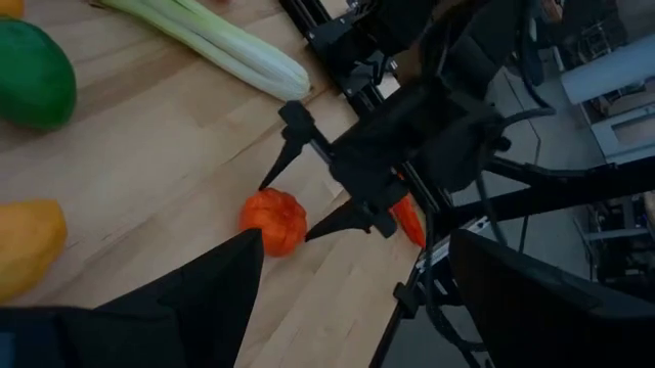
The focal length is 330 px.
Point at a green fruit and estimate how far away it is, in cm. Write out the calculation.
Position in the image: (37, 76)
Edge pixels: (38, 28), (38, 128)
Size in the image = 128 - 28 = 100 px
Real size: about 7.9 cm
Depth = focal length * real size / size in the image = 330 * 7.9 / 100 = 26.1 cm
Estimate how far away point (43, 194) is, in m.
0.279
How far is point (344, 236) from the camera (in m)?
0.495
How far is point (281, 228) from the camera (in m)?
0.356
